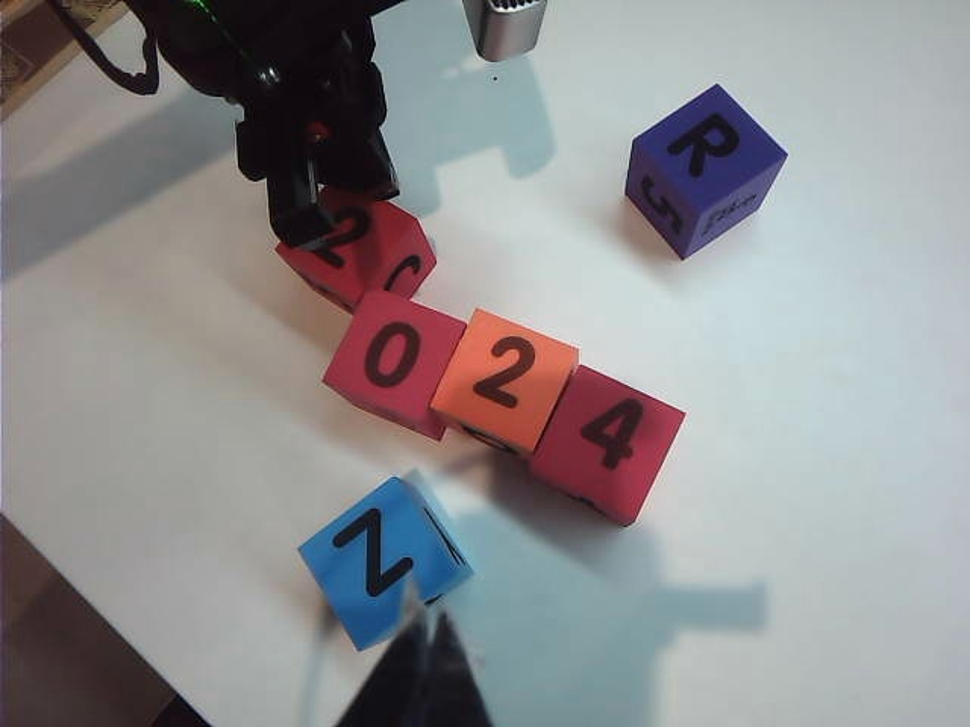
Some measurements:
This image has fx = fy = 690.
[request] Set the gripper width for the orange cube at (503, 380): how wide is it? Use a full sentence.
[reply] The estimated width of the orange cube at (503, 380) is 5.0 centimeters.
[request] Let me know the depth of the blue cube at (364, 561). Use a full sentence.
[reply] The distance between the lens and the blue cube at (364, 561) is 28.6 centimeters.
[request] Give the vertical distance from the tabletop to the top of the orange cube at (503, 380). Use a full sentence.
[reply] The top of the orange cube at (503, 380) is 5.1 centimeters above the tabletop.
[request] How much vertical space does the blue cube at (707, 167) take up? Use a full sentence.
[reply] As it sits, the blue cube at (707, 167) is 5.1 centimeters tall.
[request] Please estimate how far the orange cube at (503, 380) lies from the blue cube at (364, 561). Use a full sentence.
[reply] Going straight from the orange cube at (503, 380) to the blue cube at (364, 561) covers 9.5 centimeters.
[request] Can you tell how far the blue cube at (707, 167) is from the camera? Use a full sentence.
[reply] Measured from the camera, the blue cube at (707, 167) is 32.1 centimeters away.
